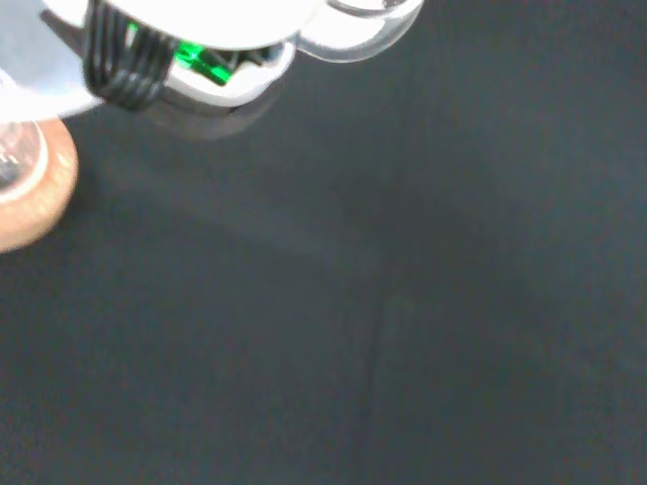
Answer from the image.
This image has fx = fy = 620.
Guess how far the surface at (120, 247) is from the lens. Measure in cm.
It's 33.6 cm away.
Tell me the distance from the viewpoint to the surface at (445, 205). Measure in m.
0.463 m.
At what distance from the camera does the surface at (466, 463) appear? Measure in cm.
40.3 cm, roughly.
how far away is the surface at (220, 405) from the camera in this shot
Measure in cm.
The camera is 33.6 cm from the surface at (220, 405).
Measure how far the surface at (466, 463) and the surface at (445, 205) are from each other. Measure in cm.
They're about 18.2 cm apart.
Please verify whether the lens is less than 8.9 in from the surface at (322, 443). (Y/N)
N.
